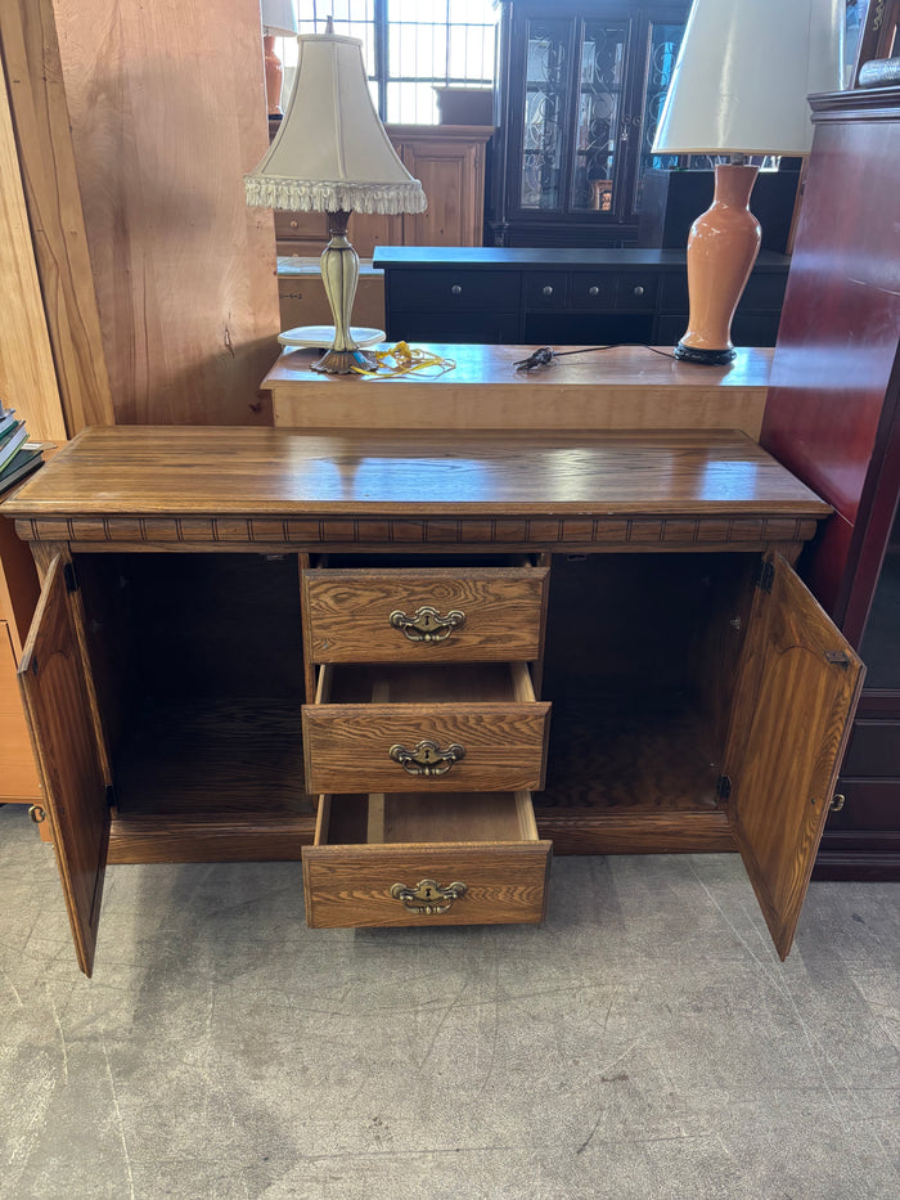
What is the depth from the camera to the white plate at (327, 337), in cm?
163.2
